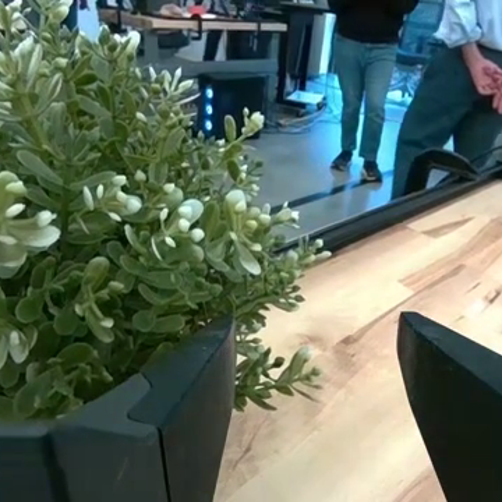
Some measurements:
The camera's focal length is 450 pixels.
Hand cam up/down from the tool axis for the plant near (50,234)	up
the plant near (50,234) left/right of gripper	left
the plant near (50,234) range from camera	8 cm
